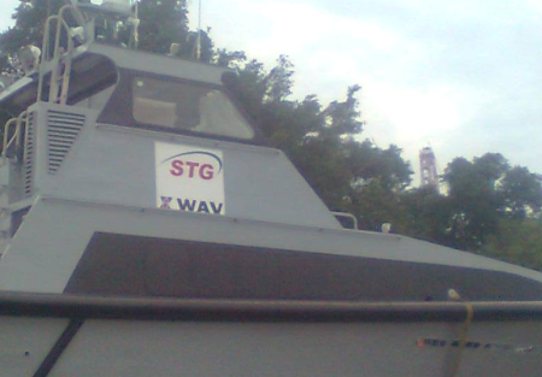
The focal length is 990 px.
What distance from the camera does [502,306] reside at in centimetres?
779

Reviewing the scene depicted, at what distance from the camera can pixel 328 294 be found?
7472mm

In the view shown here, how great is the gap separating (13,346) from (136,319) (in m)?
0.84

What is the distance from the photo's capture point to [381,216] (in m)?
17.3

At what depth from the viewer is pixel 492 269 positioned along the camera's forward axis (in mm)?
8303

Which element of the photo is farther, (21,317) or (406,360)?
(406,360)

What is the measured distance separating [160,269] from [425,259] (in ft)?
7.52

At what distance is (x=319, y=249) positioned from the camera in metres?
7.62

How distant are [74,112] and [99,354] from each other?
2.03 metres

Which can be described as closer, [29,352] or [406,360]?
[29,352]

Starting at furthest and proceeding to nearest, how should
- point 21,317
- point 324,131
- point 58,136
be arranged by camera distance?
point 324,131
point 58,136
point 21,317

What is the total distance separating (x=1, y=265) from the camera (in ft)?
21.0

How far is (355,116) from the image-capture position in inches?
833

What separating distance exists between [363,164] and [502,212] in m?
4.18

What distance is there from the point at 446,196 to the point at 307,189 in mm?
9276

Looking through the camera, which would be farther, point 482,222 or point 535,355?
point 482,222

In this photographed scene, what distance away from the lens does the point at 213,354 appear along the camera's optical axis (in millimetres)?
6878

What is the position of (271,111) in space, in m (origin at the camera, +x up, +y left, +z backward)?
(1.53, 0.00, -19.84)

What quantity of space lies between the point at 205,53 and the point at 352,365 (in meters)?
15.1

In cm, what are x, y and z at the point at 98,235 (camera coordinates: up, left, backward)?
(-33, 121, -683)

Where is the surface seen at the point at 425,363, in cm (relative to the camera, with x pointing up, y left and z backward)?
(-135, -120, -767)

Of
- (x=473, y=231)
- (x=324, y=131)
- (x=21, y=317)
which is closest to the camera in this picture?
(x=21, y=317)

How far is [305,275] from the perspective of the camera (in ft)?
24.4
